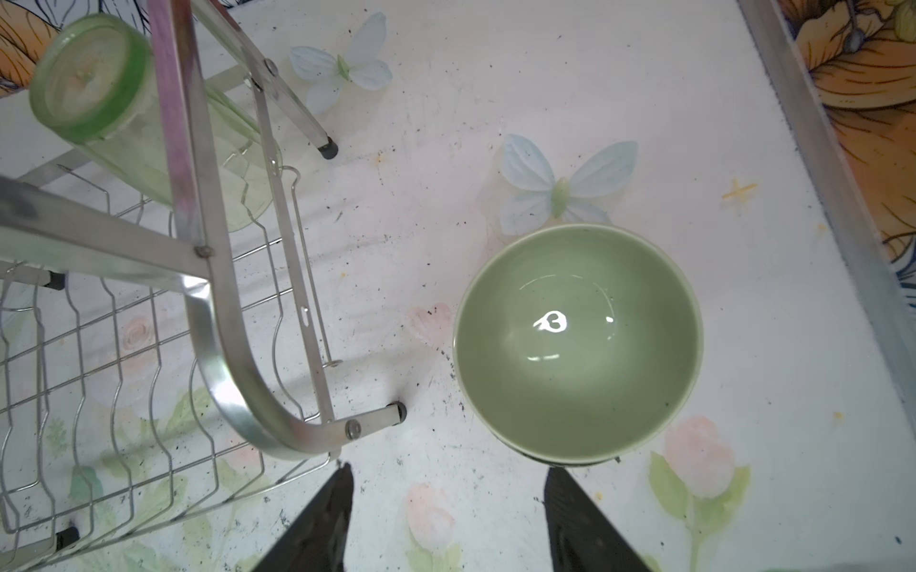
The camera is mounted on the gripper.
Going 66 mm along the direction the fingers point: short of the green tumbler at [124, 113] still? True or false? True
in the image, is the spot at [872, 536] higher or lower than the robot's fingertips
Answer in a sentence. The spot at [872, 536] is lower in the image.
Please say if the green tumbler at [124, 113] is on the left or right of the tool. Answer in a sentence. Measured against the claw, the green tumbler at [124, 113] lies left.
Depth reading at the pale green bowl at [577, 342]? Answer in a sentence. The pale green bowl at [577, 342] lies at roughly 195 mm from the camera.
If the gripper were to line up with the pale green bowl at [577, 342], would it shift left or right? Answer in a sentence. Horizontally, the pale green bowl at [577, 342] is offset from the gripper to the right.
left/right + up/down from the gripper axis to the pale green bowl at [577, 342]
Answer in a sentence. To center the pale green bowl at [577, 342] on the tool axis, the gripper moves 80 mm right and 20 mm down.
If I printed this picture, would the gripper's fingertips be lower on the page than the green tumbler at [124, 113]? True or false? True.
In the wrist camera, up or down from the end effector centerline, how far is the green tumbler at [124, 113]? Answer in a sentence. The gripper's vertical error to the green tumbler at [124, 113], expressed in its own frame, is 94 mm up.
